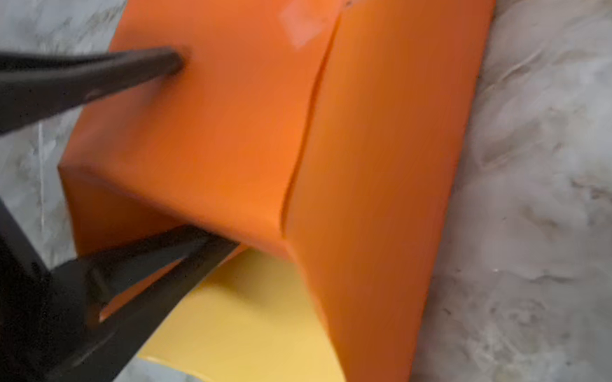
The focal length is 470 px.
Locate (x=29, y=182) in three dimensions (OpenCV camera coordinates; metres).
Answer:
(-0.208, -0.008, 0.444)

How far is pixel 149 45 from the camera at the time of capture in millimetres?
191

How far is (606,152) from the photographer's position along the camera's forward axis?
13.7 centimetres

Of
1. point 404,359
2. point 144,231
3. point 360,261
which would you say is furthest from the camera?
point 144,231

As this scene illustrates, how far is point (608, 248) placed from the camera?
0.431 feet

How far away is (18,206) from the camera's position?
17.41 inches

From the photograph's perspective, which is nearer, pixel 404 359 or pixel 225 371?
pixel 404 359

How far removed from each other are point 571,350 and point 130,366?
0.231 metres

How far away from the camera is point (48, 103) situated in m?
0.155

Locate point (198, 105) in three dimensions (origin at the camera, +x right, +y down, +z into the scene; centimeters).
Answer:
(-3.1, -2.5, 15.9)

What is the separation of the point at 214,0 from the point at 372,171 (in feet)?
0.270

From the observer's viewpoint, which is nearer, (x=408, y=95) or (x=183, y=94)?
(x=408, y=95)

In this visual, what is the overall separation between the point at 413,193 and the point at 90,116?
0.128 metres

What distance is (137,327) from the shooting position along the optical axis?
18.2 centimetres

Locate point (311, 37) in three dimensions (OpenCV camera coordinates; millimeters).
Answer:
(3, -39, 131)

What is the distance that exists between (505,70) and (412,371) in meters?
0.113

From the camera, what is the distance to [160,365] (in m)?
0.270

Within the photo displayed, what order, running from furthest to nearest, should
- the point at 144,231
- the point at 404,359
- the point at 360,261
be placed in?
the point at 144,231 > the point at 404,359 > the point at 360,261

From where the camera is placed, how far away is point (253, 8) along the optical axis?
0.504 feet

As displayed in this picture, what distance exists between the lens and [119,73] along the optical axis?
0.163 metres

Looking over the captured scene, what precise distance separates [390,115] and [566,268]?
0.074m

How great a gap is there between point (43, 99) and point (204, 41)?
0.152 ft

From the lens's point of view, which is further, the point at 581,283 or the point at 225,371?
the point at 225,371
